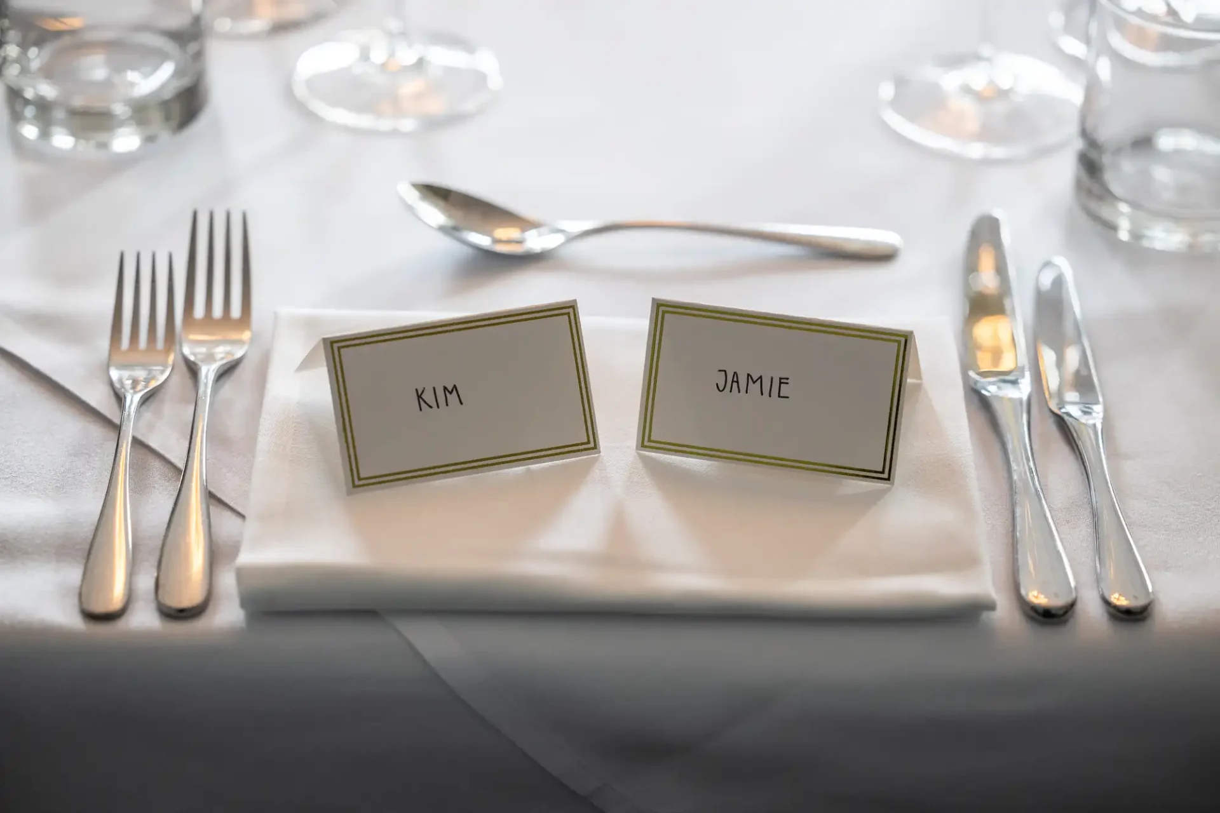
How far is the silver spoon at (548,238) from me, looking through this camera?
Estimated at 77.3 cm.

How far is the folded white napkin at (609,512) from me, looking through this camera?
Estimated at 61.4 cm.

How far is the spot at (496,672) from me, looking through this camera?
Estimated at 58.9 cm.

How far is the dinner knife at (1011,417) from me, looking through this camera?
Estimated at 66.5 cm.

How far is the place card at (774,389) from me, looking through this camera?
Estimated at 62.4 cm.

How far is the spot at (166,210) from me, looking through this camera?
Estimated at 79.8 cm.

